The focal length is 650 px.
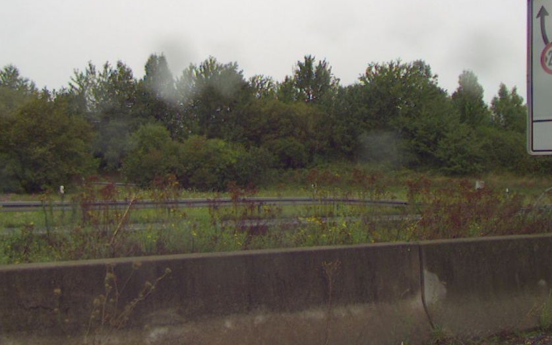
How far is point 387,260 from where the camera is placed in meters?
5.39

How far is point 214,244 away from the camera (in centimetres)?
510

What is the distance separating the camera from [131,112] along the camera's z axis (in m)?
64.1

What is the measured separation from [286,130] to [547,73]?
58.9 metres

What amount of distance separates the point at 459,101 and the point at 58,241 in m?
66.7

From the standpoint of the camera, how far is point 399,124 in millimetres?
64575

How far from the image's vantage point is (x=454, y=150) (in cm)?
6190

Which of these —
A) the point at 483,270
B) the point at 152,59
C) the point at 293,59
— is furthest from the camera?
the point at 293,59

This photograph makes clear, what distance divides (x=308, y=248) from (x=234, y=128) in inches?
2248

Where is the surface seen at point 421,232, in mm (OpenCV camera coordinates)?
(1422, 569, 6722)

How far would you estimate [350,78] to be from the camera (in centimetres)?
6620

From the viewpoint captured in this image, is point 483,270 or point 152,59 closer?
point 483,270

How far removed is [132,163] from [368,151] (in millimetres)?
29615

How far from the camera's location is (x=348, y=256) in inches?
200

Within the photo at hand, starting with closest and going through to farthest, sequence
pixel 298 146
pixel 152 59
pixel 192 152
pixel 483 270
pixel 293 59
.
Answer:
pixel 483 270 → pixel 192 152 → pixel 298 146 → pixel 152 59 → pixel 293 59

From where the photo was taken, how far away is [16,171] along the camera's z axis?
33317 mm

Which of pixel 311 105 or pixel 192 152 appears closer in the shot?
pixel 192 152

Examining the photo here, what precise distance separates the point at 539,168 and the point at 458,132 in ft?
25.2

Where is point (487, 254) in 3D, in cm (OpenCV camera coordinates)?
(185, 69, 606)

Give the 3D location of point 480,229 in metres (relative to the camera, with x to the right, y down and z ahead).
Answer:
(1.95, 0.53, 6.61)

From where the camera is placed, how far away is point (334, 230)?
537cm

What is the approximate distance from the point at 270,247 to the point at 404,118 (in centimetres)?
6143

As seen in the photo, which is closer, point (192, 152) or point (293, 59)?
point (192, 152)
